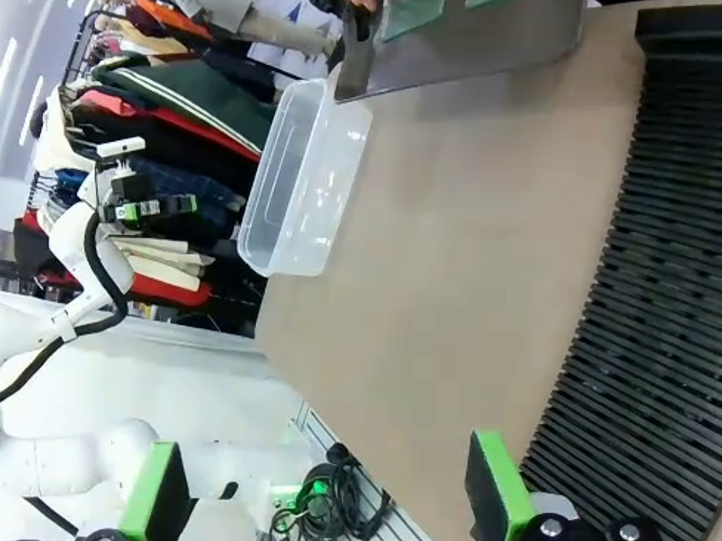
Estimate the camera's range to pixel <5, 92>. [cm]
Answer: Roughly 465.7 cm from the viewpoint.
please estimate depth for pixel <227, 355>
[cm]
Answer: 224.3 cm, roughly.
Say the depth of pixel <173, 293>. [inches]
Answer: Roughly 84.0 in.
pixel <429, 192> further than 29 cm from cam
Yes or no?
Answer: Yes
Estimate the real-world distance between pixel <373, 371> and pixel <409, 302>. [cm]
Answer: My estimate is 10.6 cm.
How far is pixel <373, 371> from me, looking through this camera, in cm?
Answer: 69.3 cm from the camera.
